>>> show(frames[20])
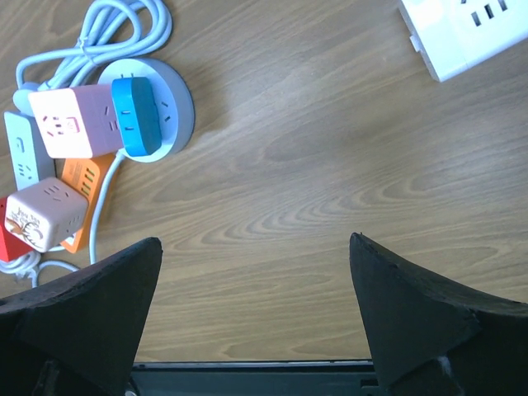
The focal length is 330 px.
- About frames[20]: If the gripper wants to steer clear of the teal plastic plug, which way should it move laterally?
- right
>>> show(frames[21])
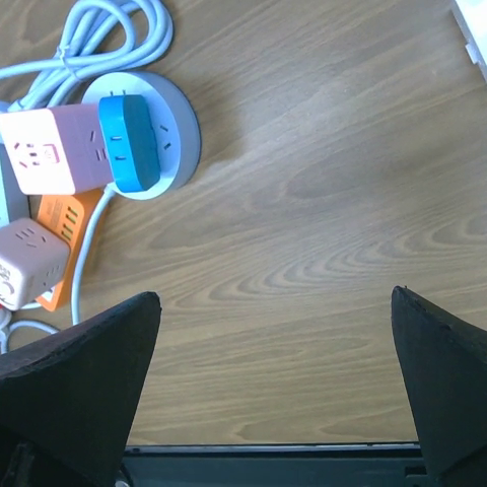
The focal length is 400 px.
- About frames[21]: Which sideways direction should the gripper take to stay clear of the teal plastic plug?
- right
